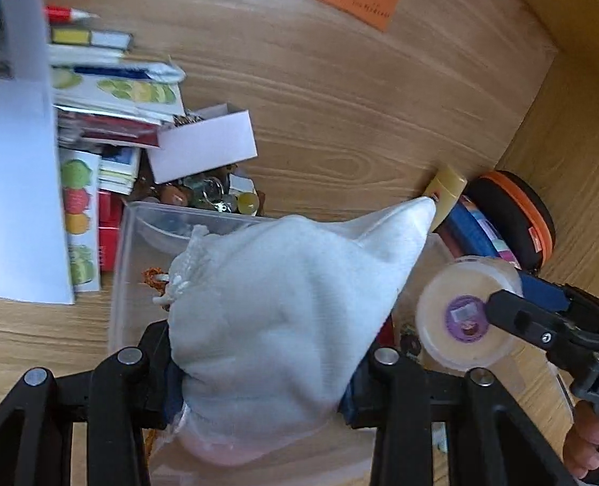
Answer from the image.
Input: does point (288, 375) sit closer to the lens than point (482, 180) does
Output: yes
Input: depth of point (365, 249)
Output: approximately 3.4 inches
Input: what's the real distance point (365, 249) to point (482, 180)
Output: approximately 16.8 inches
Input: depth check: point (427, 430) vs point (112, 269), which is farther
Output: point (112, 269)
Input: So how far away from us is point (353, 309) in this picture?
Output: approximately 3.0 inches
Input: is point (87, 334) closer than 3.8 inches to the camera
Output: no
